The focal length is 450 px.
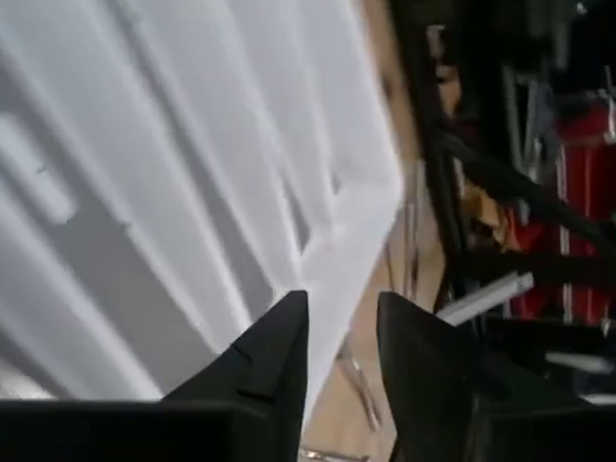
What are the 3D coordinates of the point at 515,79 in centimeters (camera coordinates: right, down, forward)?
(37.5, -27.4, 82.4)

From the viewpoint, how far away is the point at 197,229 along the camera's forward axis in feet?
0.727

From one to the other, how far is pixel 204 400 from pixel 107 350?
0.141 m

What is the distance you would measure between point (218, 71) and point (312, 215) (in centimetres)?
12.3

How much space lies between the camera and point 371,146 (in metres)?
0.347

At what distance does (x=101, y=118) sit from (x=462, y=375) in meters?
0.164

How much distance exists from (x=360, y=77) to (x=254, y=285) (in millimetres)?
161

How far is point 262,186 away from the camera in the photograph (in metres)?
0.262

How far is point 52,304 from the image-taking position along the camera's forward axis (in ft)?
0.520

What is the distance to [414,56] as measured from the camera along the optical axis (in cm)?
49.4

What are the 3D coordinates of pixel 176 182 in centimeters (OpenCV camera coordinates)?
(-6.2, -2.3, 21.0)

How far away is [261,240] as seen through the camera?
10.50 inches

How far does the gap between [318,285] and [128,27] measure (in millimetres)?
182

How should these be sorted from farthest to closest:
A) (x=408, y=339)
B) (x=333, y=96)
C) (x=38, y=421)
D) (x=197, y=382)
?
(x=333, y=96) > (x=408, y=339) > (x=197, y=382) > (x=38, y=421)

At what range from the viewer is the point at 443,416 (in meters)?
0.068

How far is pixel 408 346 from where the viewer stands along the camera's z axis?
82 mm

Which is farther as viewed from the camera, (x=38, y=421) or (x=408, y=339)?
(x=408, y=339)

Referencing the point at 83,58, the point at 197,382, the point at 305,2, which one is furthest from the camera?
the point at 305,2

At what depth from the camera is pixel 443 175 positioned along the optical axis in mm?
580

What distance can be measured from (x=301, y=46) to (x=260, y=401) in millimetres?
286

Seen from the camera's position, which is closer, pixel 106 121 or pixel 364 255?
pixel 106 121

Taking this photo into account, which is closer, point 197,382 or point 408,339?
point 197,382

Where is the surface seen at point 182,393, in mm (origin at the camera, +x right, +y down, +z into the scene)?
(-18, 23, 62)
